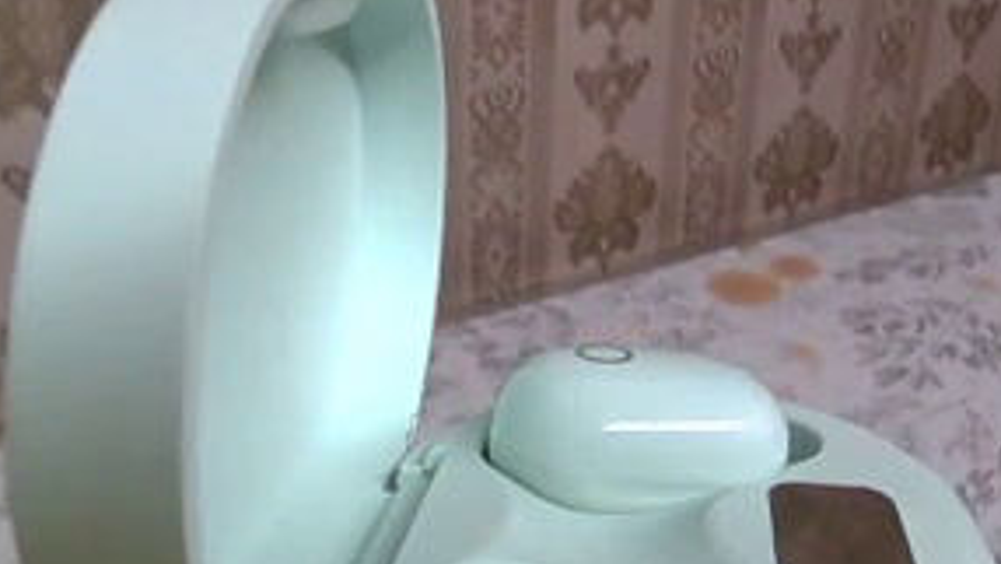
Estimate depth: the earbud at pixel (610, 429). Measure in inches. 3.5 in
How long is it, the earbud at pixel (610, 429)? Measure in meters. 0.020 m
